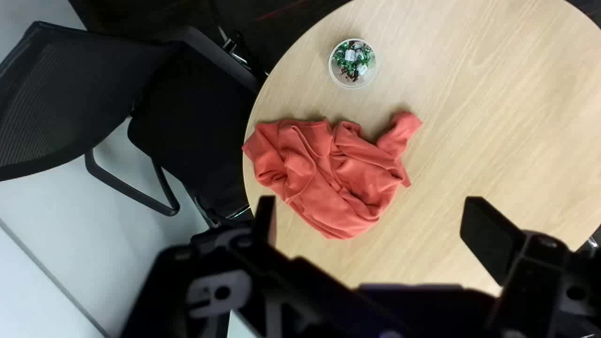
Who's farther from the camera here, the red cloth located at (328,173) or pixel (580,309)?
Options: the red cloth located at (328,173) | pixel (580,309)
the red cloth located at (328,173)
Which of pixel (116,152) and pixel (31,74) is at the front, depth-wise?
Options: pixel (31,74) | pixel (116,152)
pixel (31,74)
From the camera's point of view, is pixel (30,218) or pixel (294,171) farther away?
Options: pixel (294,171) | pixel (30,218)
pixel (30,218)
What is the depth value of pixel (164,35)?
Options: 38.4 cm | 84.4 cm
84.4 cm
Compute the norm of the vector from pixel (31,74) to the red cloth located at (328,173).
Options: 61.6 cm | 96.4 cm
61.6 cm
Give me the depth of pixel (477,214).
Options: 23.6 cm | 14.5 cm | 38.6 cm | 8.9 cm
14.5 cm
